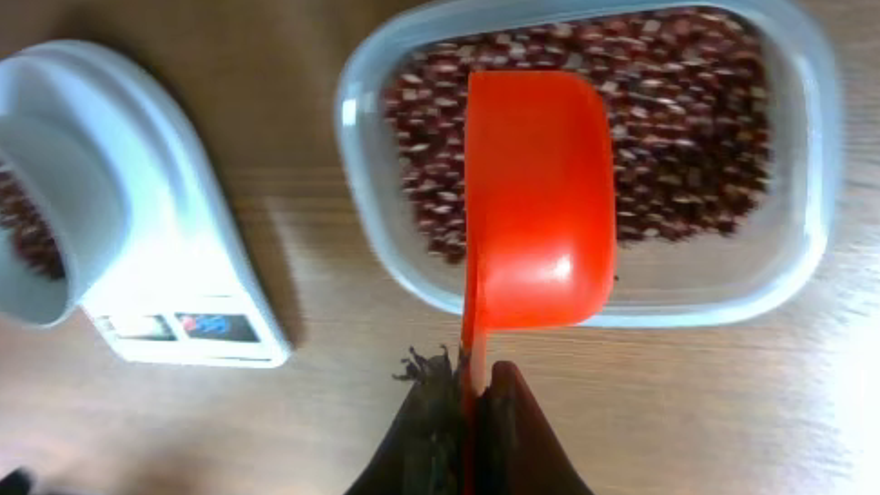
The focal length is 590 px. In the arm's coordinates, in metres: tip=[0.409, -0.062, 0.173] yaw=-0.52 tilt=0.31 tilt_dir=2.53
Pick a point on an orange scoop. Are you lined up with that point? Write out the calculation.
Orange scoop: pixel (541, 182)
Going straight down, the gripper lands at: (510, 321)
Error right in the image ≈ 0.003 m
Error up in the image ≈ 0.026 m
Image right, in the arm's axes = (cos(yaw), sin(yaw)) = (cos(-0.52), sin(-0.52)) = (0.868, -0.497)
Image up, in the arm's axes = (-sin(yaw), cos(yaw)) = (0.497, 0.868)
Move = error right × image right + error up × image up = 0.003 × (0.868, -0.497) + 0.026 × (0.497, 0.868) = (0.016, 0.021) m
Target = tip + move = (0.409, -0.062) + (0.016, 0.021) = (0.425, -0.041) m
Length of the move = √(0.016² + 0.021²) = 0.026 m
Lined up (within 0.02 m)? 0.026 ≥ 0.02, so no
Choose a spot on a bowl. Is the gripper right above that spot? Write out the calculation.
Bowl: pixel (57, 171)
Going straight down, the gripper lands at: (510, 321)
Error right in the image ≈ -0.253 m
Error up in the image ≈ -0.043 m, after correcting for the viewing angle (in raw pixels, the point is above the landing spot)
Image right, in the arm's axes = (cos(yaw), sin(yaw)) = (cos(-0.52), sin(-0.52)) = (0.868, -0.497)
Image up, in the arm's axes = (-sin(yaw), cos(yaw)) = (0.497, 0.868)
Move = error right × image right + error up × image up = -0.253 × (0.868, -0.497) + (-0.043) × (0.497, 0.868) = (-0.241, 0.088) m
Target = tip + move = (0.409, -0.062) + (-0.241, 0.088) = (0.168, 0.026) m
Length of the move = √((-0.241)² + 0.088²) = 0.257 m
Lined up (within 0.02 m)? 0.257 ≥ 0.02, so no
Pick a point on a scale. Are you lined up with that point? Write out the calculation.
Scale: pixel (173, 303)
Going straight down, the gripper lands at: (510, 321)
Error right in the image ≈ -0.262 m
Error up in the image ≈ -0.157 m, after correcting for the viewing angle (in raw pixels, the point is above the landing spot)
Image right, in the arm's axes = (cos(yaw), sin(yaw)) = (cos(-0.52), sin(-0.52)) = (0.868, -0.497)
Image up, in the arm's axes = (-sin(yaw), cos(yaw)) = (0.497, 0.868)
Move = error right × image right + error up × image up = -0.262 × (0.868, -0.497) + (-0.157) × (0.497, 0.868) = (-0.305, -0.006) m
Target = tip + move = (0.409, -0.062) + (-0.305, -0.006) = (0.104, -0.068) m
Length of the move = √((-0.305)² + (-0.006)²) = 0.305 m
Lined up (within 0.02 m)? 0.305 ≥ 0.02, so no
